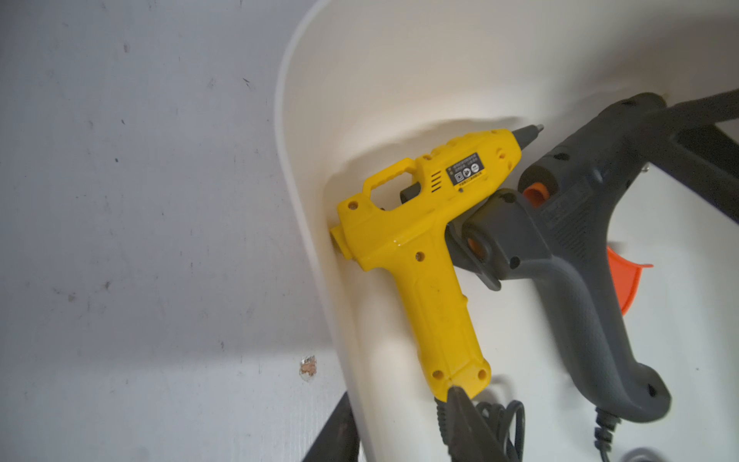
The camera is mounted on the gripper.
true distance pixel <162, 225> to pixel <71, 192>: 4.4 centimetres
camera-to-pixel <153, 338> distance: 13.0 centimetres
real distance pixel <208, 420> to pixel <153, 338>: 4.8 centimetres
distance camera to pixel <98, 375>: 12.6 centimetres
